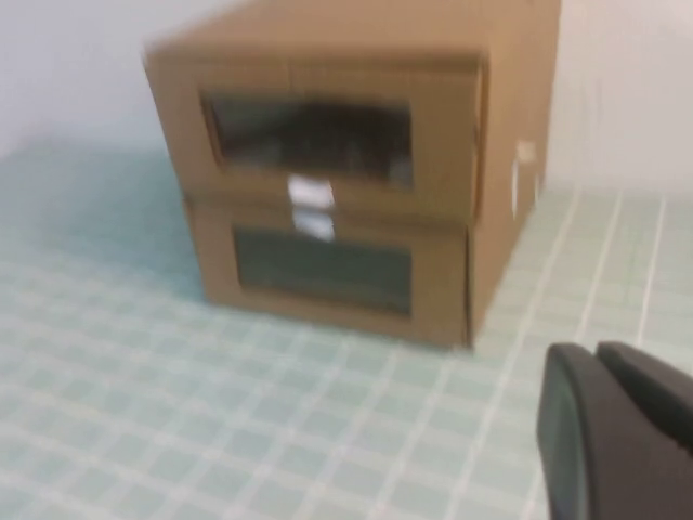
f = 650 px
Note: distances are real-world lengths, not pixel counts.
**Question:** how far away is pixel column 170, row 489 from pixel column 26, row 127
Tell me briefly.
**Answer:** approx 86.8 centimetres

**Question:** Is pixel column 170, row 489 more distant from the camera than 20 centimetres? True or false?
**Answer:** true

**Question:** Along the viewing direction, how far away is pixel column 564, row 423? Tell me briefly.
**Answer:** 10.2 centimetres, roughly.

**Question:** Work out how far pixel column 41, row 268 is from pixel column 572, row 101. Tell me briefly.
**Answer:** Around 65.6 centimetres, point to point.

**Question:** Estimate the camera's range to pixel column 26, row 127. Tell me briefly.
**Answer:** Roughly 114.3 centimetres.

**Question:** I want to know how far pixel column 540, row 237 is from the camera. Tell me briefly.
**Answer:** Maybe 74.6 centimetres.

